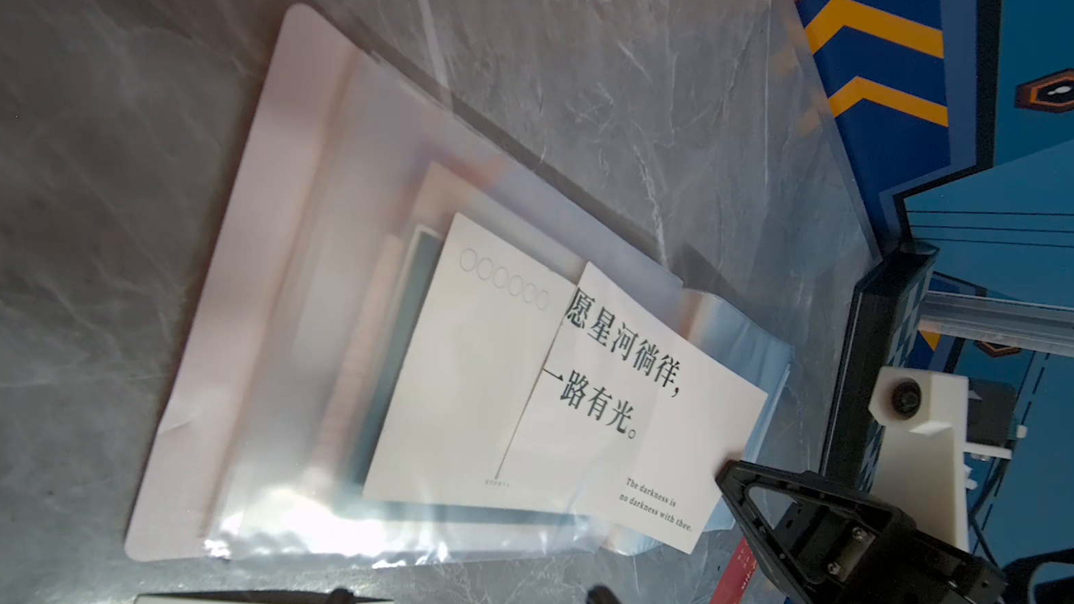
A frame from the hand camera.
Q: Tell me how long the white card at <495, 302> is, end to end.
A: approximately 9.1 centimetres
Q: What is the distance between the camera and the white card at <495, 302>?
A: approximately 16.2 centimetres
